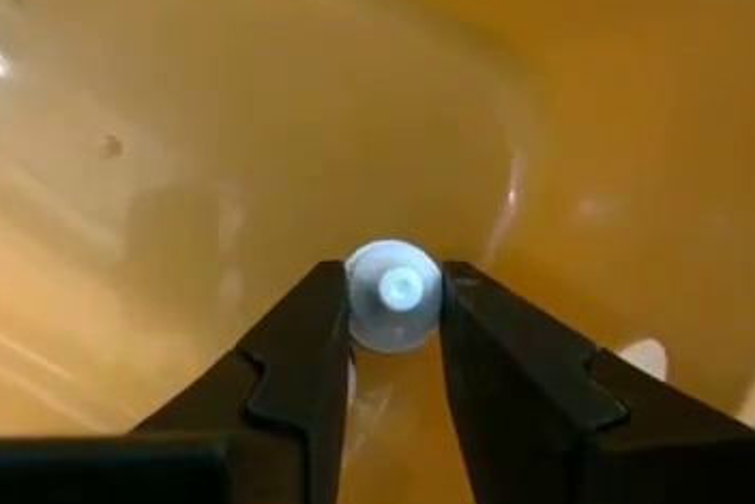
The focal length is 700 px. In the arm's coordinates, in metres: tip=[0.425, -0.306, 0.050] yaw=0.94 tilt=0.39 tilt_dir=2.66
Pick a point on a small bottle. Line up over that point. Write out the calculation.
Small bottle: pixel (391, 297)
Going straight down, the gripper lands at: (400, 286)
Error right in the picture ~ -0.002 m
Error up in the picture ~ -0.001 m
Picture right, in the arm's axes = (cos(yaw), sin(yaw)) = (cos(0.94), sin(0.94)) = (0.590, 0.808)
Picture up, in the arm's axes = (-sin(yaw), cos(yaw)) = (-0.808, 0.590)
Move = error right * picture right + error up * picture up = -0.002 * (0.590, 0.808) + (-0.001) * (-0.808, 0.590) = (0.000, -0.002) m
Goal = tip + move = (0.425, -0.306) + (0.000, -0.002) = (0.425, -0.308) m
Length of the move = sqrt(0.000**2 + (-0.002)**2) = 0.002 m
Lined up before moving (within 0.02 m)? 0.002 < 0.02, so yes
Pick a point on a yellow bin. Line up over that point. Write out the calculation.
Yellow bin: pixel (665, 61)
Going straight down, the gripper lands at: (400, 286)
Error right in the picture ~ 0.043 m
Error up in the picture ~ 0.036 m
Picture right, in the arm's axes = (cos(yaw), sin(yaw)) = (cos(0.94), sin(0.94)) = (0.590, 0.808)
Picture up, in the arm's axes = (-sin(yaw), cos(yaw)) = (-0.808, 0.590)
Move = error right * picture right + error up * picture up = 0.043 * (0.590, 0.808) + 0.036 * (-0.808, 0.590) = (-0.004, 0.056) m
Goal = tip + move = (0.425, -0.306) + (-0.004, 0.056) = (0.421, -0.250) m
Length of the move = sqrt((-0.004)**2 + 0.056**2) = 0.056 m
Lined up before moving (within 0.02 m)? 0.056 >= 0.02, so no
